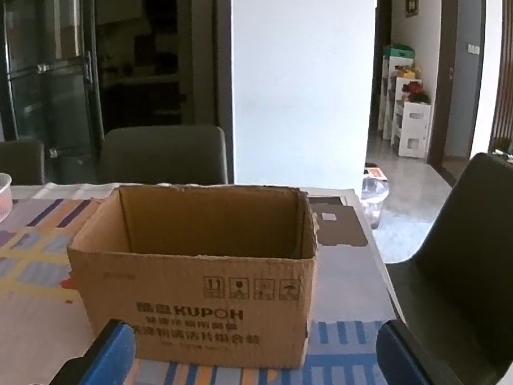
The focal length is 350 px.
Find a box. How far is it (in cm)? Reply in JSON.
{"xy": [194, 287], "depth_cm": 29.6}
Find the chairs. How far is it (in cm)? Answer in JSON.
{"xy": [163, 153], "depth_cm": 90.5}
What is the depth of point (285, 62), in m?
1.336
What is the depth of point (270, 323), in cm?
31.3
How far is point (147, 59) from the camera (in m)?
2.516
